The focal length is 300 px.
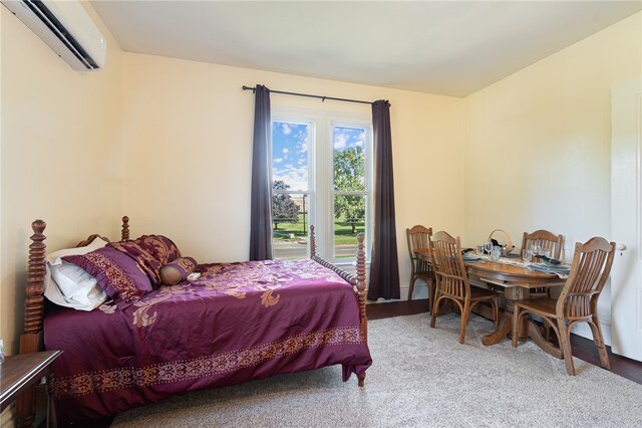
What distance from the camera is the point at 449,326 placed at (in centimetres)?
328

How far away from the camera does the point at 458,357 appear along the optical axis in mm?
2582

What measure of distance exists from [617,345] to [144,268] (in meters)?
3.80

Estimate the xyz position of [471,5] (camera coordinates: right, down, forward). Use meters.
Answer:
(1.21, -1.66, 2.44)

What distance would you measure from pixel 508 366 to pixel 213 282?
2.40 meters

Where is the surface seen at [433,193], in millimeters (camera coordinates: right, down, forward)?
(1606, -293, 4336)

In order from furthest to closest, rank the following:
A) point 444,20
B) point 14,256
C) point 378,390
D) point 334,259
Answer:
point 334,259 > point 444,20 > point 378,390 > point 14,256

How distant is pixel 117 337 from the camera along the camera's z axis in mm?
1693

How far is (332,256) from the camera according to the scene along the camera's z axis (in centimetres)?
398

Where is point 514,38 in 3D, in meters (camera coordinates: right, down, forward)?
(1.84, -1.67, 2.90)

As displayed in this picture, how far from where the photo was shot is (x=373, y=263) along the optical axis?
3.91 metres

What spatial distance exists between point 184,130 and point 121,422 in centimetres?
266

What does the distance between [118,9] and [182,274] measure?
2.21m

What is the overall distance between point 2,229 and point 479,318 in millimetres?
4122

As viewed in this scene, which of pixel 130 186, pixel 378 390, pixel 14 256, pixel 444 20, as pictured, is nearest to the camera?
pixel 14 256

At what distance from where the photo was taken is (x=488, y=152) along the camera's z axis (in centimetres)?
407

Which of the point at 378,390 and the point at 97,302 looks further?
the point at 378,390

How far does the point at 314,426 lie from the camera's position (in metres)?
1.75

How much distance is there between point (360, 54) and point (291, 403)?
10.6ft

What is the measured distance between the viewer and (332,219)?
13.0 ft

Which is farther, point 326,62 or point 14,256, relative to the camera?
point 326,62

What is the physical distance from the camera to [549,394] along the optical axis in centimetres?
204

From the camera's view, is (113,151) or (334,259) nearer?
(113,151)
